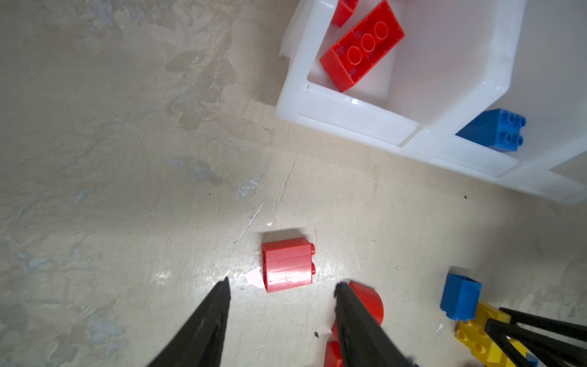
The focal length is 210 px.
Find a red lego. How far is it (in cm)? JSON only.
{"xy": [357, 51], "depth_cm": 15.9}
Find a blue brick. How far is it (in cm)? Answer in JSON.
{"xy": [461, 293], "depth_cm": 21.7}
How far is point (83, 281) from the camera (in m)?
0.137
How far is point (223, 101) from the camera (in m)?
0.156
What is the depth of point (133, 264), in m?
0.144
